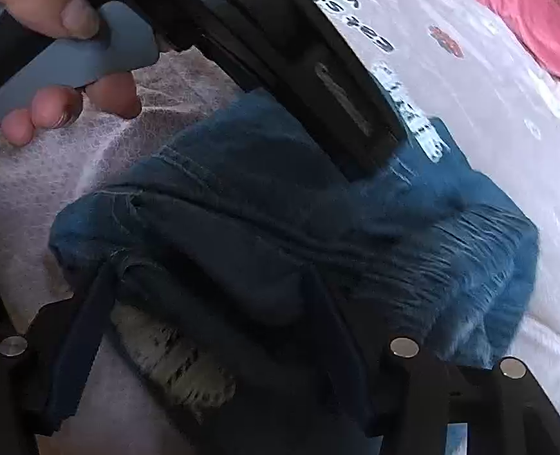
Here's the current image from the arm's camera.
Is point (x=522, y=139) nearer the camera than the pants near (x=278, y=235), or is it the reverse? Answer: The pants near (x=278, y=235) is nearer the lens.
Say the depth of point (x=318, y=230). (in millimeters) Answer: It's roughly 128 mm from the lens.
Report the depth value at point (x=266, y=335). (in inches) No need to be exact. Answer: That's 5 in.
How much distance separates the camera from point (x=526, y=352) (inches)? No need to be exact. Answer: Depth: 8 in.
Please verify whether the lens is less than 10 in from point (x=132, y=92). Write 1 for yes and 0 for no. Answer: 1
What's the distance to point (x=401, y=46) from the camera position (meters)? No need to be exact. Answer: Approximately 0.34 m.
